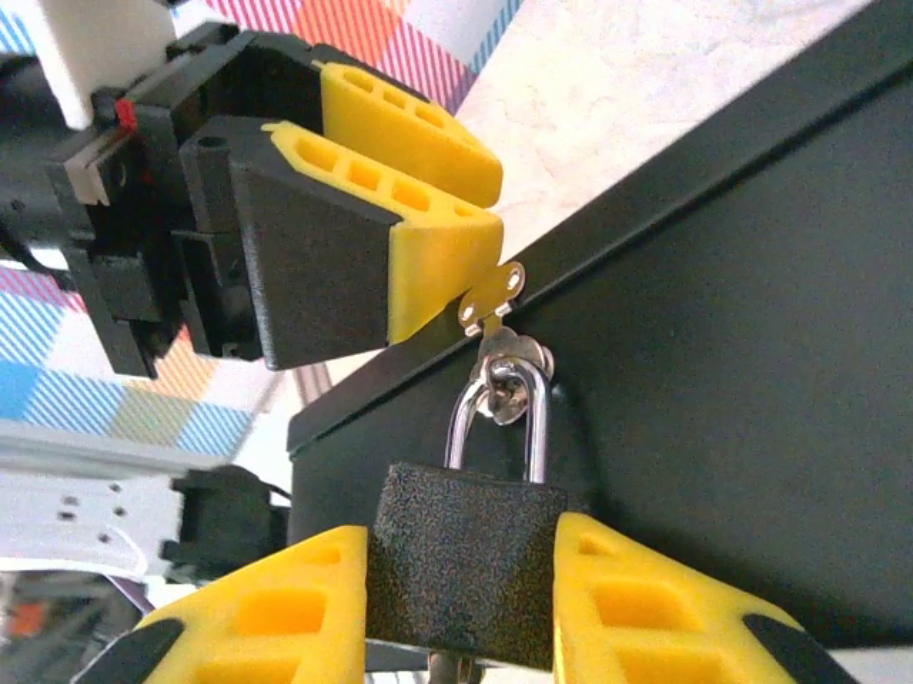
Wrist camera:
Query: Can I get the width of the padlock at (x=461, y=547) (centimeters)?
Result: Roughly 2.9 cm
